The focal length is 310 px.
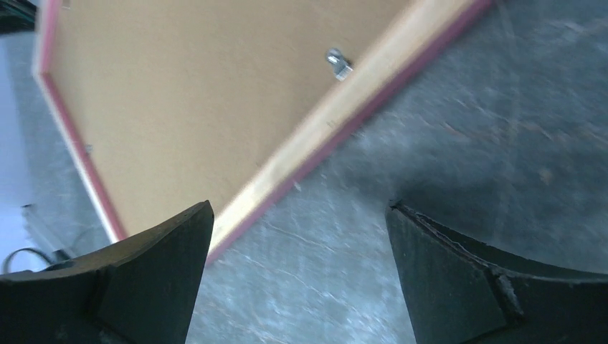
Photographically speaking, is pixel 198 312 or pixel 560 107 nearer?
pixel 560 107

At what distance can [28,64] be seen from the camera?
45.6 cm

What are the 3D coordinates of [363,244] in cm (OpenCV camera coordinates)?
(3.3, 3.8, 16.5)

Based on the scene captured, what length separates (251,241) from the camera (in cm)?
22.0

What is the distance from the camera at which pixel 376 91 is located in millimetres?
146

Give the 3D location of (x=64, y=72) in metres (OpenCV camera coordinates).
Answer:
(-0.290, -0.123, 0.373)

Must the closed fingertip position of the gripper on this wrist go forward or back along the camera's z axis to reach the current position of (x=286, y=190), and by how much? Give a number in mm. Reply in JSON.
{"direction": "forward", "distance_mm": 42}

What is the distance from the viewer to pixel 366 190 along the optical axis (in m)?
0.158

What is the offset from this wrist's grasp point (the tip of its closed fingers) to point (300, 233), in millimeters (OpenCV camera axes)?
(0, 21, 42)

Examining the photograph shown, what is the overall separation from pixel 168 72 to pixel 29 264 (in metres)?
0.629

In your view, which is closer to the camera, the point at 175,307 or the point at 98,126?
the point at 175,307

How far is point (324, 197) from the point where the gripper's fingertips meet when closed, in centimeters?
3.0

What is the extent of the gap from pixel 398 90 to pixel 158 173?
227mm

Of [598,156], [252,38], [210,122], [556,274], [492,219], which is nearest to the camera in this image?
[556,274]

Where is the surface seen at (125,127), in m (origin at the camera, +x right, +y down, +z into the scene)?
(-0.174, -0.044, 0.303)

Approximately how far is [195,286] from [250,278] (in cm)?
10.7

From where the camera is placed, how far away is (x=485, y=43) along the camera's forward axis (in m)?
0.117

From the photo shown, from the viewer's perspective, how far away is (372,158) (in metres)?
0.153

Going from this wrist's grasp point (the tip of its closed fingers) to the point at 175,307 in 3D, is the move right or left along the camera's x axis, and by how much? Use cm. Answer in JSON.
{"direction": "left", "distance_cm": 4.2}

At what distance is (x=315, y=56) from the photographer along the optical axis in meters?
0.163

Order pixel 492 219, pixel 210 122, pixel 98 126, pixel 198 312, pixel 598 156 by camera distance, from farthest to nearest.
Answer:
pixel 98 126 → pixel 198 312 → pixel 210 122 → pixel 492 219 → pixel 598 156

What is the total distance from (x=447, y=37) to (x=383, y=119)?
42 millimetres

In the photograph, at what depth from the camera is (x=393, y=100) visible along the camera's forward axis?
142 mm

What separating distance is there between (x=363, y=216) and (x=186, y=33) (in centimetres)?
18.0

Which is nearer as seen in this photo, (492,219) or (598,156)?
(598,156)

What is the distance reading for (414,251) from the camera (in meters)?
0.115

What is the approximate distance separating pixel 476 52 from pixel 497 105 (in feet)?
0.073
